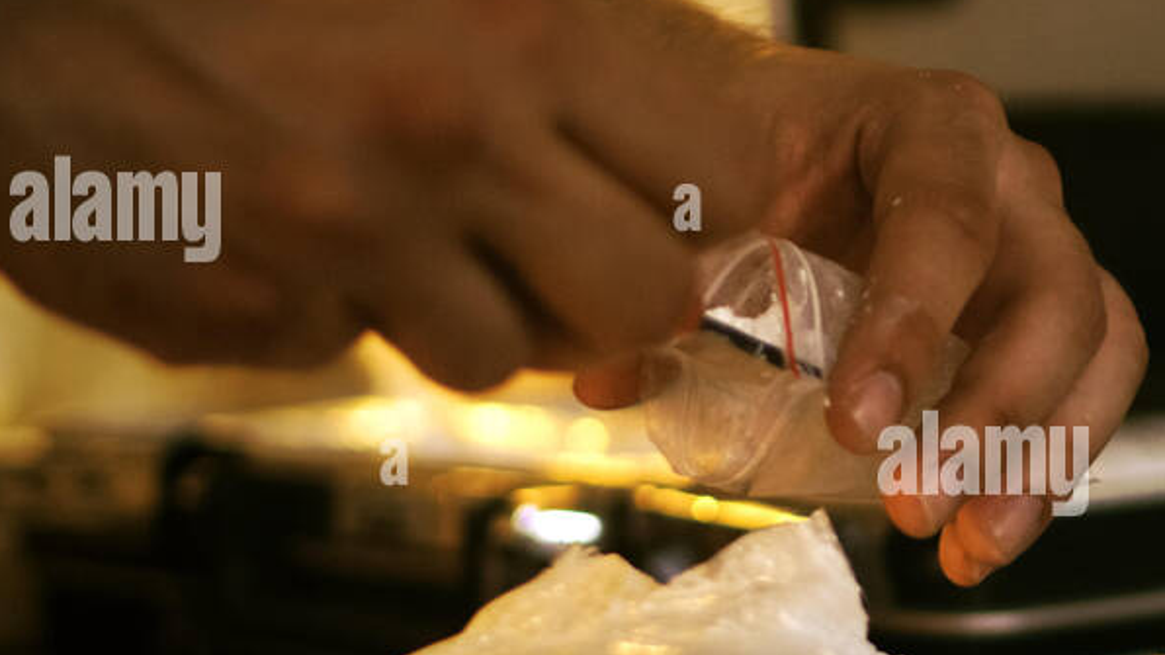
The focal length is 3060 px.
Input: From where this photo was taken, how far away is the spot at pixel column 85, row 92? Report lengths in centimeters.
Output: 54.8 cm.
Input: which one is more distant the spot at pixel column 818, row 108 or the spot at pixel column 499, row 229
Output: The spot at pixel column 818, row 108.
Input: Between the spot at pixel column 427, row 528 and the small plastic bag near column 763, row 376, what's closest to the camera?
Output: The small plastic bag near column 763, row 376.
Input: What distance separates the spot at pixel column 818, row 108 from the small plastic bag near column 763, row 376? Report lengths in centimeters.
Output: 11.6 cm.
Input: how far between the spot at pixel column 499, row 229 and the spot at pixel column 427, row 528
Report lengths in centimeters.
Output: 42.7 cm.
